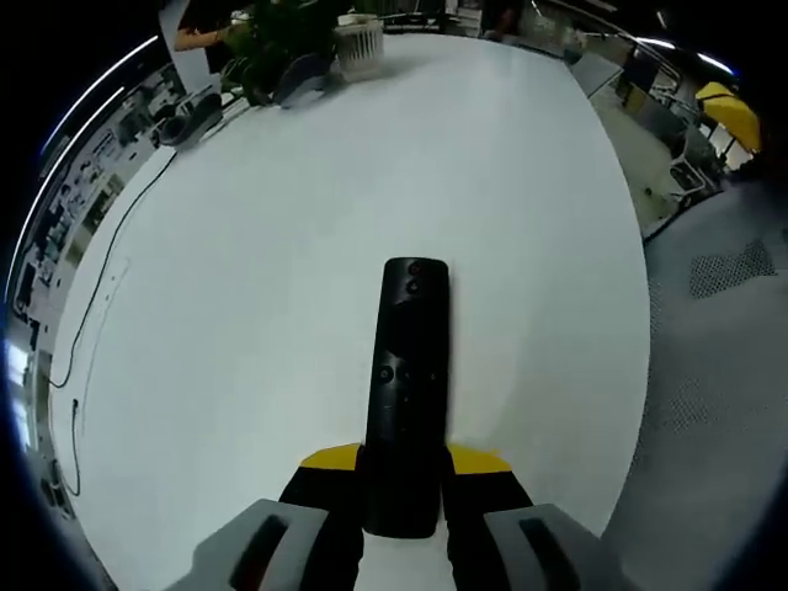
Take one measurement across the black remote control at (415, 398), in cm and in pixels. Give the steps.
True span ≈ 3.6 cm
Edges: (370, 393), (447, 402)
Span in pixels = √((447 - 370)² + (402 - 393)²) = 78 px
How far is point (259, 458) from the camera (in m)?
0.120
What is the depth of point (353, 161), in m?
0.205
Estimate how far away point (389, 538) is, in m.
0.103
